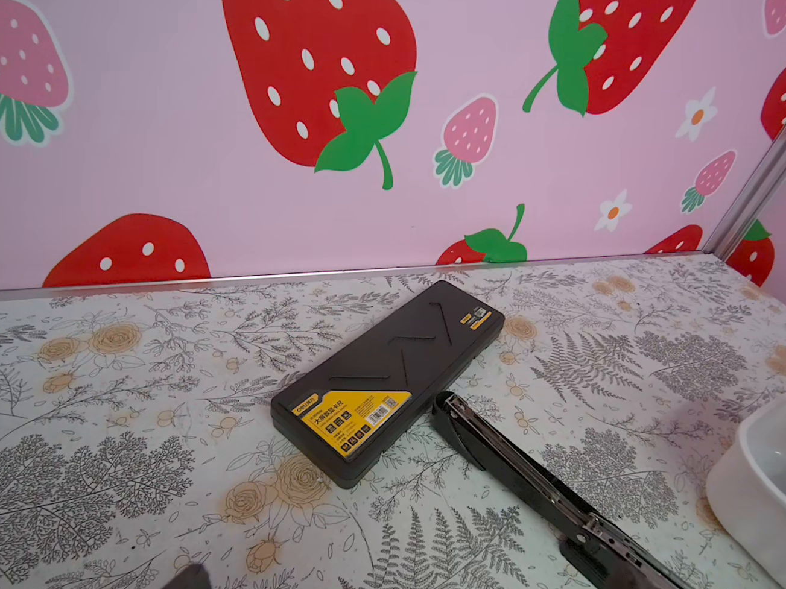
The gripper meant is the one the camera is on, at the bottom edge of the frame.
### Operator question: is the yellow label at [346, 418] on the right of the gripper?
nope

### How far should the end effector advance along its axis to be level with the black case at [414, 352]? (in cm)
approx. 27.7 cm

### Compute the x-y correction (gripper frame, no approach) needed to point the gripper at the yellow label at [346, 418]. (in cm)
left: 4.8 cm, down: 9.5 cm

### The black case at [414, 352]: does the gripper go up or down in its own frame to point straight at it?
down

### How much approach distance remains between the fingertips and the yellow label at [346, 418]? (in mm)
approx. 199 mm

